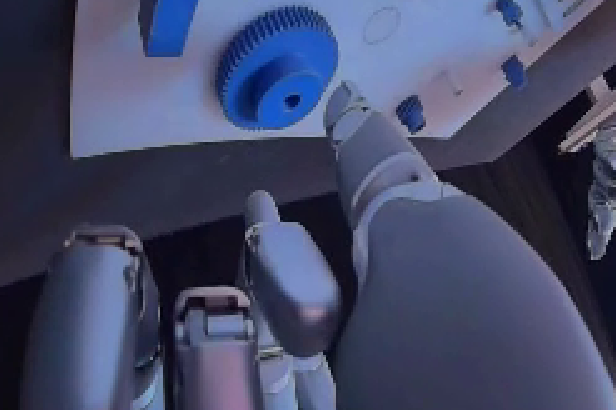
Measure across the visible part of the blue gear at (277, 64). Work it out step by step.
True size ≈ 5.4 cm
Edges: (246, 128), (307, 7)
Size in pixels = sqrt((307 - 246)^2 + (128 - 7)^2) = 136 px
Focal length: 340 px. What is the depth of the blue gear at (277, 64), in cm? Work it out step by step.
Distance = focal length * true size / size in pixels = 340 * 5.4 / 136 = 13.5 cm
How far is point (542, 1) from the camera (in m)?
0.195
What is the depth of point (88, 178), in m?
0.143
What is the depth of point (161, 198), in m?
0.203
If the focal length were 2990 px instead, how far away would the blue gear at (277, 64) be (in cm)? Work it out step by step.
Distance = focal length * true size / size in pixels = 2990 * 5.4 / 136 = 118.7 cm
